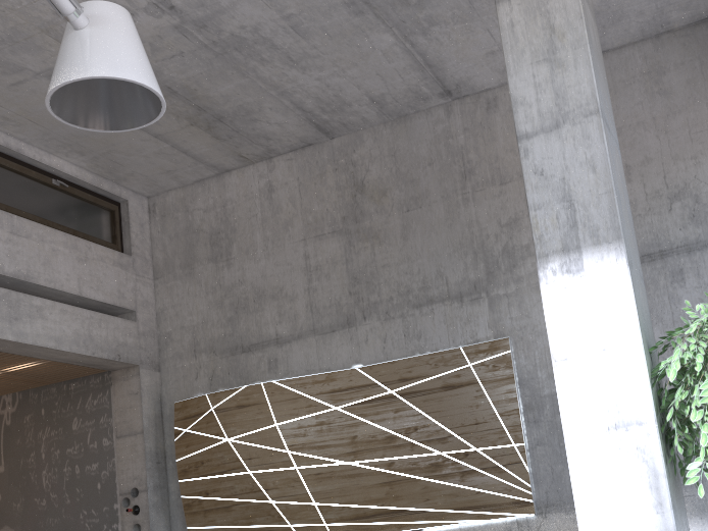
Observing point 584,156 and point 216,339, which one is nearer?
point 584,156

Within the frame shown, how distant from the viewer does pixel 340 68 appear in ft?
25.1

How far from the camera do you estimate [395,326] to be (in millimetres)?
8136

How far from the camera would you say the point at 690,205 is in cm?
722

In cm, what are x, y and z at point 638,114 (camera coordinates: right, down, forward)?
(239, -126, 759)

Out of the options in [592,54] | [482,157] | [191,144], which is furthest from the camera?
[191,144]

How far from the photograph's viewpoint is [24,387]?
9.34m

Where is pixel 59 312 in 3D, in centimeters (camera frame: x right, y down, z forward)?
(-263, 43, 811)

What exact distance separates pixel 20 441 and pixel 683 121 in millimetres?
7164

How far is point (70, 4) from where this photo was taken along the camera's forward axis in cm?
345

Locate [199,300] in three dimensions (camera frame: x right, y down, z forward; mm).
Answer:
(-1564, 360, 9165)

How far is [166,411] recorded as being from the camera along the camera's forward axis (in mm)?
9045

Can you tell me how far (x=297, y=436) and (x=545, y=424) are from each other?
2.25 m

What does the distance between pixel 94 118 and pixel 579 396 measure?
235 cm

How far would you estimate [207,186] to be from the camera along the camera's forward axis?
30.9ft

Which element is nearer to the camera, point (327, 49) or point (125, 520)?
point (327, 49)

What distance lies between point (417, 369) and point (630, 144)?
2.64 meters

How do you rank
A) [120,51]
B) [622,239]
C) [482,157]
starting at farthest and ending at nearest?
[482,157] → [622,239] → [120,51]

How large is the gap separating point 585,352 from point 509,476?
3.66 m

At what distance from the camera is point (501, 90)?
8.20m

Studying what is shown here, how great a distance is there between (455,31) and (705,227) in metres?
2.53

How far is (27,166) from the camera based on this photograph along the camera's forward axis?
8382mm

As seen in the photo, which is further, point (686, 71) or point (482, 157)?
point (482, 157)
